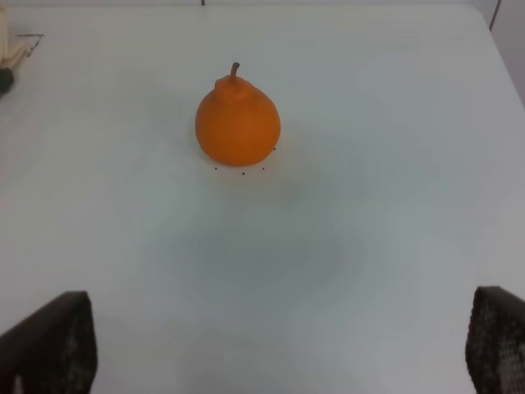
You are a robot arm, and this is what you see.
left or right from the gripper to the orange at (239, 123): left
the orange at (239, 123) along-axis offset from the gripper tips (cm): 35.3
